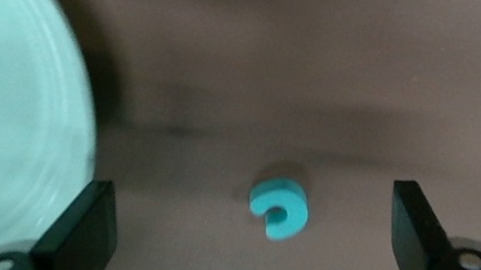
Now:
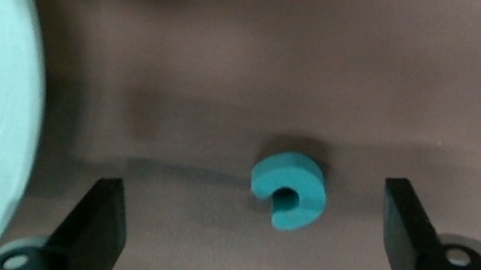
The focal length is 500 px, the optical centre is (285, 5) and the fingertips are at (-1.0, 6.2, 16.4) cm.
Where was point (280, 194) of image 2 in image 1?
[272, 211]
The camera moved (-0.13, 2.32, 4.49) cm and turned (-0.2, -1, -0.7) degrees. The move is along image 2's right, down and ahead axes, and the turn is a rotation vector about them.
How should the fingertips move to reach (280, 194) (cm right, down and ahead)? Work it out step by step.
In image 1: (272, 211)
Lens distortion: small
With the camera's turn undone = (272, 211) rotated by (0.2, 1, 0.7) degrees = (278, 209)
Shift in y = 209 − 194 = 15 px
Pixels from centre = 209 − 5 = 204 px
Depth = (focal length × move down − pixels from centre × move ahead) ÷ shift = (500 × 2.32 − 204 × 4.49) ÷ 15 = (1160 − 915.96) ÷ 15 = 244.04 ÷ 15 = 16.3 cm
Right of the camera = (x − centre x) × depth ÷ focal length = (280 − 285) × 16.3 ÷ 500 = -0.2 cm
Down from the camera = (y − centre y) × depth ÷ focal length = (194 − 5) × 16.3 ÷ 500 = 6.2 cm
Offset = (right, down, depth) − fingertips = (-0.2, 6.2, 16.3) − (-1.0, 6.2, 16.4) = (0.8, 0.0, -0.1) cm
Between the fingers? yes
